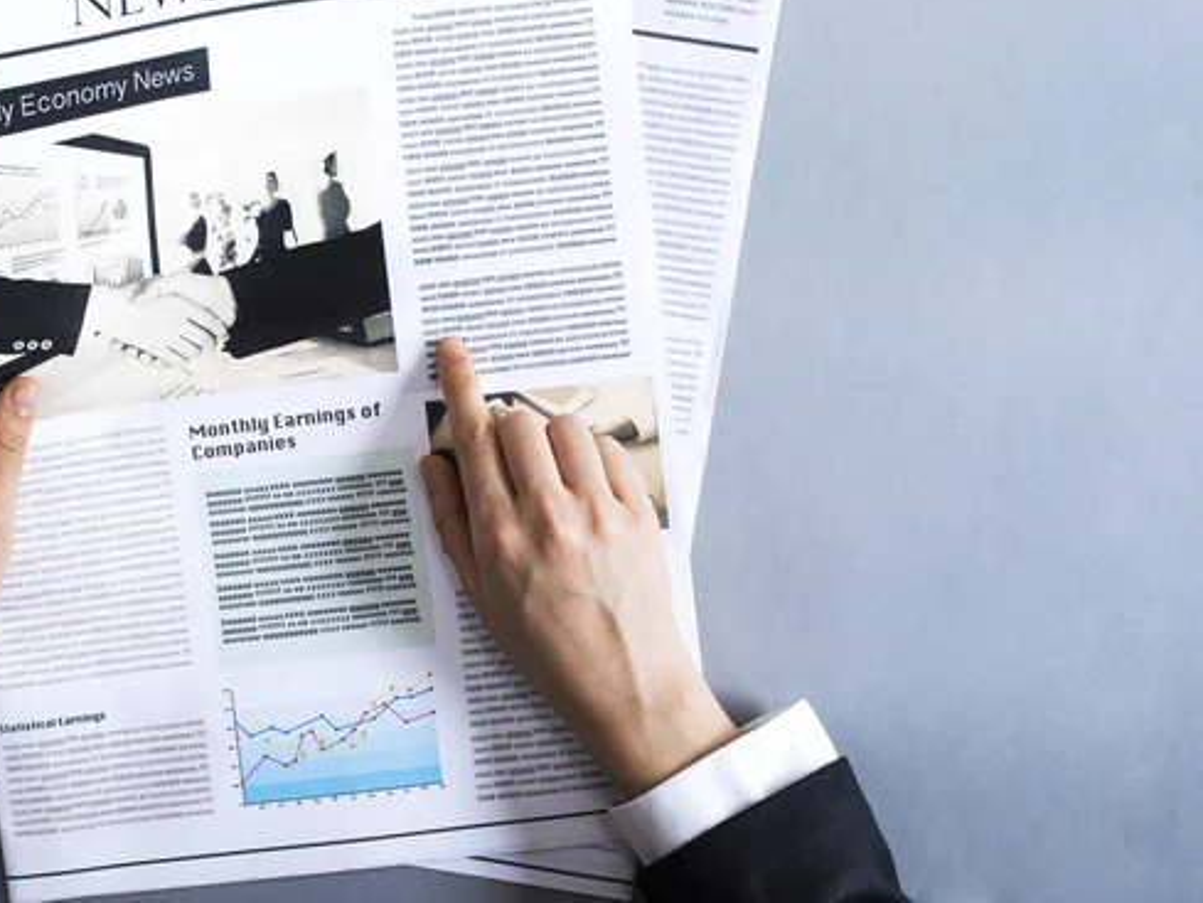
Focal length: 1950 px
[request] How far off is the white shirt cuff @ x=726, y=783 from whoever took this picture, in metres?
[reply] 0.711
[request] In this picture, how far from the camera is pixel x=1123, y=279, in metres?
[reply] 0.763
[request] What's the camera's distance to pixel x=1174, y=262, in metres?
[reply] 0.763
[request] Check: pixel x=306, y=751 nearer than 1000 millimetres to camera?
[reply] Yes.
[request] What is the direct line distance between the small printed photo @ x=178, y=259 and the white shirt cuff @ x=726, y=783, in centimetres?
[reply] 28.1
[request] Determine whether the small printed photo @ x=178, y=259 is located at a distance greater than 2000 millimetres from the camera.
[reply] No.
